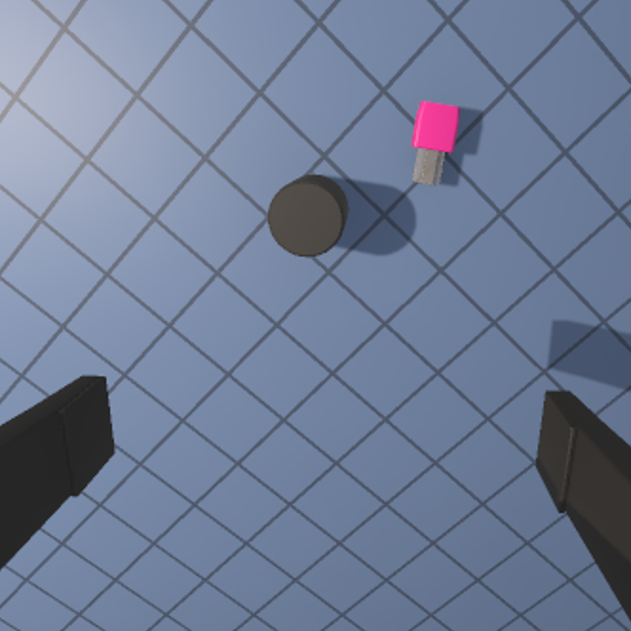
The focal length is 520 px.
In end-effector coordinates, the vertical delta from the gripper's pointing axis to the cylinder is 3.5 cm up.
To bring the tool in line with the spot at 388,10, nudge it right.
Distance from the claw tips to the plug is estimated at 14.8 cm.
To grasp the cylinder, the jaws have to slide left.
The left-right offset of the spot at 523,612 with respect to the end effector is 10.6 cm to the right.
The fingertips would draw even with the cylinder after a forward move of 10.7 cm.
